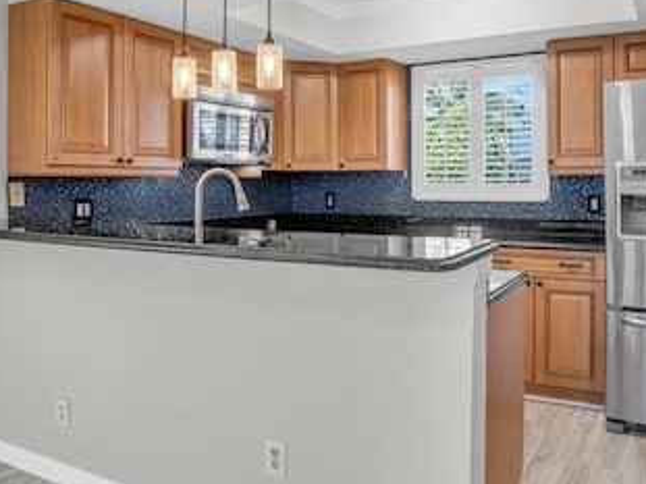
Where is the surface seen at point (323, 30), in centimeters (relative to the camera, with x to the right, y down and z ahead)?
(0, -143, 434)

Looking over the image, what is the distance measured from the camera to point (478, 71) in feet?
15.2

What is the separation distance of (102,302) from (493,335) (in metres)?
1.53

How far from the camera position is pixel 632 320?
337cm

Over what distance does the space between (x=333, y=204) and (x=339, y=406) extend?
3296 millimetres

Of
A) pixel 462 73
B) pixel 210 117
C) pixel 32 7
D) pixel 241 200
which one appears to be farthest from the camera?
pixel 462 73

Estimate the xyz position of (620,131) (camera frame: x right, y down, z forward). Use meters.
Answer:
(1.53, -0.57, 3.33)

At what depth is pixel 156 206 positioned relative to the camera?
4254 millimetres

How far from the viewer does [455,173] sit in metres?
4.81

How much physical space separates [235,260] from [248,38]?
2060mm

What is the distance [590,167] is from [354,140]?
1657mm

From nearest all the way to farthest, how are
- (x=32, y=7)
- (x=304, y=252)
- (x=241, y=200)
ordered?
(x=304, y=252) < (x=241, y=200) < (x=32, y=7)

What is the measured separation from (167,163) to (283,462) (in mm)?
1959

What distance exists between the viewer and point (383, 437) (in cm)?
209

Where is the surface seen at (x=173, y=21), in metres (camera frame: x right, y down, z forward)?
(-0.79, -1.17, 3.43)

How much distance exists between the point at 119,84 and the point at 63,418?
5.26ft

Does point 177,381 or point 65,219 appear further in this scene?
point 65,219

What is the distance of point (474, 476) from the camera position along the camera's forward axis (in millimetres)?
1976

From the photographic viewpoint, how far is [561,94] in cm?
397

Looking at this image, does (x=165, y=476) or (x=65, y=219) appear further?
(x=65, y=219)

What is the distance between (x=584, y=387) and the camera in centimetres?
377

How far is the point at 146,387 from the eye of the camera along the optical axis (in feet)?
8.56

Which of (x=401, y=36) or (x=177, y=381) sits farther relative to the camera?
(x=401, y=36)
